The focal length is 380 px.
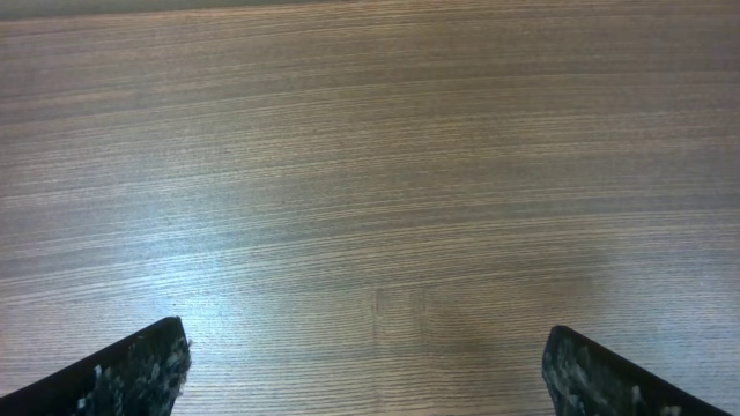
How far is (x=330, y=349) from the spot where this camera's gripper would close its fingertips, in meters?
0.203

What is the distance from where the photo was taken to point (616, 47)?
1.156 ft

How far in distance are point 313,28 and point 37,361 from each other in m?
0.364

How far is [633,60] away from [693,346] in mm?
253

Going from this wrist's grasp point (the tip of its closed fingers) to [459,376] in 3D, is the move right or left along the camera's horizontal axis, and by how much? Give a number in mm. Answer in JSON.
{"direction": "right", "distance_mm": 67}

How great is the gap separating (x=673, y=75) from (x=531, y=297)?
253mm

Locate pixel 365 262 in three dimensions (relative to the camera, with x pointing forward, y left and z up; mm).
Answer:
(301, 4, -43)

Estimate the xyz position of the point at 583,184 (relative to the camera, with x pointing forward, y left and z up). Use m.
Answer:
(0.316, -0.180, 0.021)

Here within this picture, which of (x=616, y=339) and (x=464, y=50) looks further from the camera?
(x=464, y=50)

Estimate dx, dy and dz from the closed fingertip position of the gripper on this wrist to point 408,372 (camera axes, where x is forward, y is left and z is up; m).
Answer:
(0.182, -0.029, -0.088)

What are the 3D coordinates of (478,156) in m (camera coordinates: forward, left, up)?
(0.324, -0.093, 0.045)

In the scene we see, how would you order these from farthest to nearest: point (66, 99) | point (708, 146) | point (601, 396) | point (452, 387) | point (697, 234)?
point (66, 99) → point (708, 146) → point (697, 234) → point (452, 387) → point (601, 396)

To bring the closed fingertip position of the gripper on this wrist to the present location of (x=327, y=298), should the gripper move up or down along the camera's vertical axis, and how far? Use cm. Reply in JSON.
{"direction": "down", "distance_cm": 3.7}

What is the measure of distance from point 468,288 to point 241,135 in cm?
23.4

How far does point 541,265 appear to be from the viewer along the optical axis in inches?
11.71

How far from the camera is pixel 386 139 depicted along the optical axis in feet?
1.083

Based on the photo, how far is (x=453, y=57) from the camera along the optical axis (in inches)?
13.88

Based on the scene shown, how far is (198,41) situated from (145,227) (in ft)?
0.616

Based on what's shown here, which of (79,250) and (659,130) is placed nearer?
(79,250)

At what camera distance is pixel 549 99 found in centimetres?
33.8

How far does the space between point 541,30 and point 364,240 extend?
0.876 feet

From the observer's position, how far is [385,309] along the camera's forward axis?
29.0 cm

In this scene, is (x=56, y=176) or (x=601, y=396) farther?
(x=56, y=176)

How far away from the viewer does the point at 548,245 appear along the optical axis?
0.990 feet

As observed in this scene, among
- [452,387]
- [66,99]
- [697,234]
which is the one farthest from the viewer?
[66,99]

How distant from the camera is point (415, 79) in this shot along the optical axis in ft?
1.138

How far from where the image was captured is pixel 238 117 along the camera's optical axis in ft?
1.113
